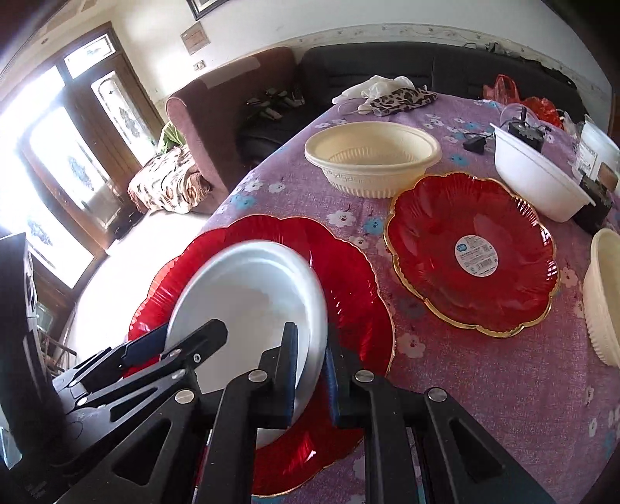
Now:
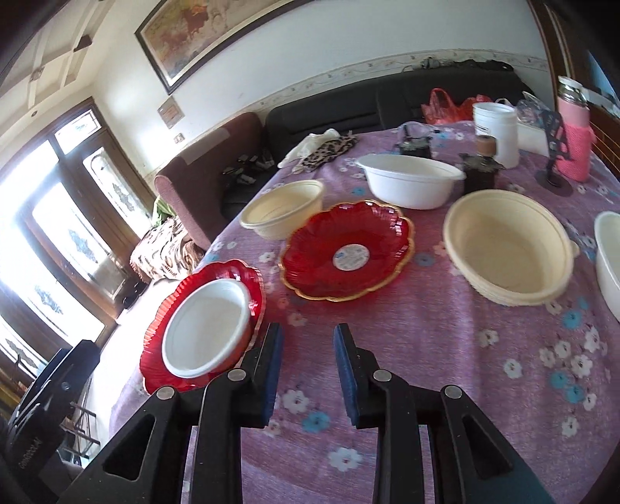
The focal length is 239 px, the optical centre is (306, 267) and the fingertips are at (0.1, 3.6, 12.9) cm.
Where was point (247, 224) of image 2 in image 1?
[316, 159]
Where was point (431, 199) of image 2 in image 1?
[562, 211]
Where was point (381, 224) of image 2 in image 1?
[515, 221]
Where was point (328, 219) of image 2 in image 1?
[446, 189]
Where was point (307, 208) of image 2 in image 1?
[421, 166]
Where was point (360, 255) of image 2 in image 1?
[488, 256]
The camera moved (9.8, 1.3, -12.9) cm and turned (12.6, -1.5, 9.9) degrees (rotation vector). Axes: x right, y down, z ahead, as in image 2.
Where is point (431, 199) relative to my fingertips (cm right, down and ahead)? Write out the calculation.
Match in image 1: (562, 211)
Lens distortion: too large to triangulate
Depth ≈ 25.3 cm
Right of the camera ≈ 15.3 cm
Down from the camera ≈ -8.2 cm
From the fingertips = (right, down, depth) - fingertips = (15.3, -8.2, 25.3) - (0.1, 3.6, 12.9) = (15.2, -11.8, 12.4) cm
Would the fingertips close on that exact spot? no
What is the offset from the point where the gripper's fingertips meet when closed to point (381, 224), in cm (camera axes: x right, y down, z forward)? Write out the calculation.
Match in image 1: (515, 221)
Lens distortion: too large to triangulate
Depth ≈ 29.2 cm
Right of the camera ≈ 9.7 cm
Down from the camera ≈ -5.5 cm
From the fingertips = (right, down, depth) - fingertips = (9.7, -5.5, 29.2) - (0.1, 3.6, 12.9) = (9.6, -9.1, 16.3) cm
Would the fingertips close on that exact spot? no
